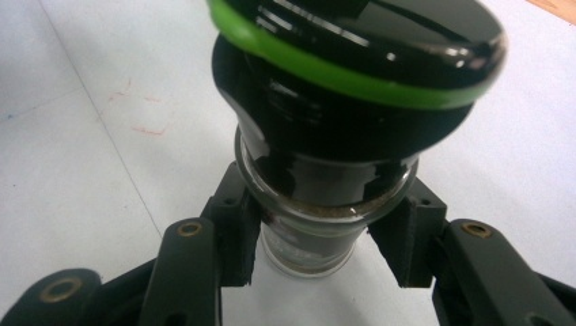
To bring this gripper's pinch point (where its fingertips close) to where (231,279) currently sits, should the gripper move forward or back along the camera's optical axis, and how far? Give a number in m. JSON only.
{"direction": "back", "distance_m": 0.042}

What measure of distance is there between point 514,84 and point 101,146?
0.245 metres

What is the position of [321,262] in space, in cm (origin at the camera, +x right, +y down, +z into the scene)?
(1.1, 3.1, 9.2)

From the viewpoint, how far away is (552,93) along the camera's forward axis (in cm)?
17.6

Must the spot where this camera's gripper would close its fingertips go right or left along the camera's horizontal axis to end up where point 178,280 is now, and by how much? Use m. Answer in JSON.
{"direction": "left", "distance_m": 0.027}

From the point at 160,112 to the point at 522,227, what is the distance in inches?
7.70

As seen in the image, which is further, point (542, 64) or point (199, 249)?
point (542, 64)

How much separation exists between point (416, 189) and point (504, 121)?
12.9 centimetres

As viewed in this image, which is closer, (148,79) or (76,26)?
(148,79)

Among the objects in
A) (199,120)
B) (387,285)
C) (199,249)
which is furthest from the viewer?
(199,120)

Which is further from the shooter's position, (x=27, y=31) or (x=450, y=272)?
(x=27, y=31)

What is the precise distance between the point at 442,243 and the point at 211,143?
0.124 m

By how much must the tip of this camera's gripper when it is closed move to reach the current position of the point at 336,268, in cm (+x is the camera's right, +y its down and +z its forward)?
(1.2, 3.8, 1.1)

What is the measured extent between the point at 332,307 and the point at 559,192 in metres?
0.127

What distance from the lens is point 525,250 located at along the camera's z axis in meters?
0.131

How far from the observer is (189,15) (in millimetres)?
216

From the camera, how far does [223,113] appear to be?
171mm

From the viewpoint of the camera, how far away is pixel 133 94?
0.585ft

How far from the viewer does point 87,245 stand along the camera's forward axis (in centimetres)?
13.4

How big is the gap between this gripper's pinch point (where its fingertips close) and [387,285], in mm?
58

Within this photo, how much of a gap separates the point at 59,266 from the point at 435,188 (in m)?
0.178

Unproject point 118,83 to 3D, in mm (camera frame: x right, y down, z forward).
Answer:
(-105, -49, 183)

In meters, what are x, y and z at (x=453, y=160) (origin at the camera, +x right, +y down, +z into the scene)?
(0.087, -0.001, 0.154)

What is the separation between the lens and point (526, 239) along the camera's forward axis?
133 millimetres

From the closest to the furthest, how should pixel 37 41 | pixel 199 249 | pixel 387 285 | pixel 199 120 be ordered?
pixel 199 249, pixel 387 285, pixel 199 120, pixel 37 41

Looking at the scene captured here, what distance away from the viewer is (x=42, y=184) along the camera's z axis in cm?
14.9

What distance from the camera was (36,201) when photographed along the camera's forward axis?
144 millimetres
